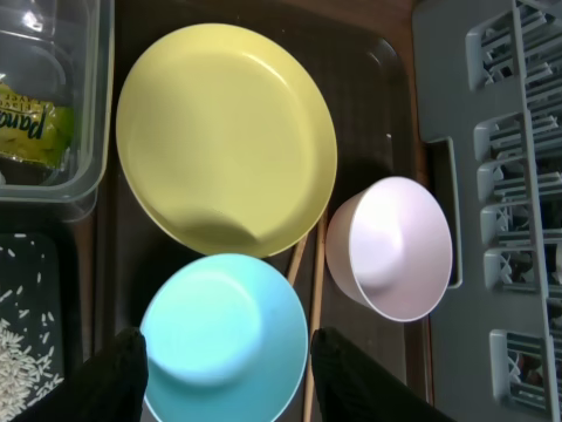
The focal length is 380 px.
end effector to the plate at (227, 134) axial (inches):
9.3
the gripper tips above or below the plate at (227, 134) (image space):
below
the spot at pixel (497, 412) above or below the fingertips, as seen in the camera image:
below
